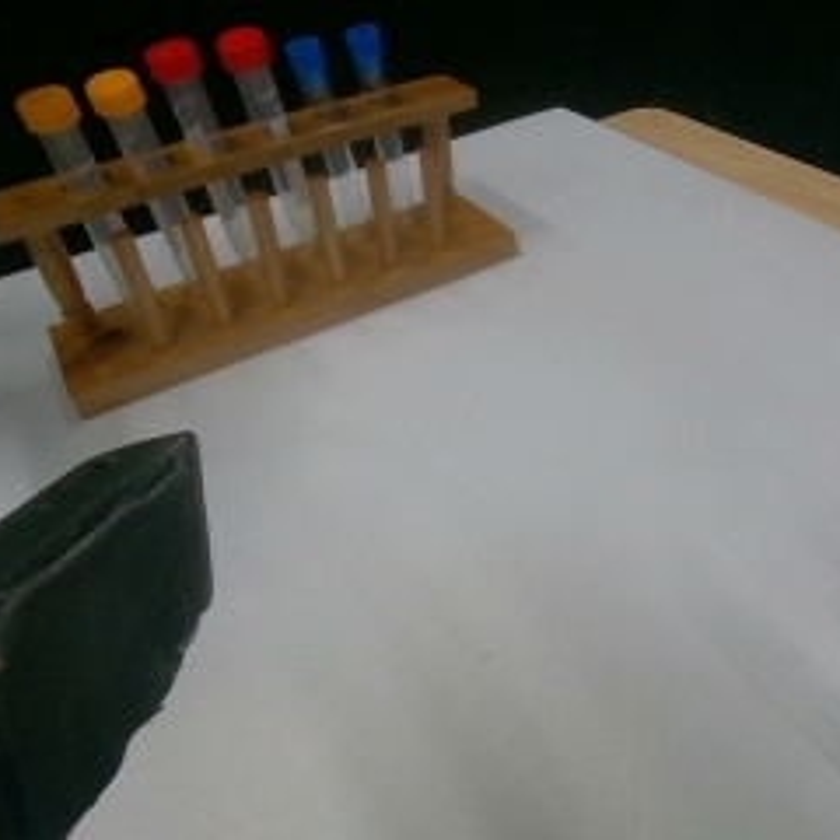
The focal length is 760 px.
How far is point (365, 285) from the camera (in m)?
0.40
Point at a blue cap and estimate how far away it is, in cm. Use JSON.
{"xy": [306, 57], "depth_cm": 35.2}
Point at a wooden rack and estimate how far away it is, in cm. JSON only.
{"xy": [138, 344], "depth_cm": 36.2}
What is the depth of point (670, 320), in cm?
38.0
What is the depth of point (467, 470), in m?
0.31
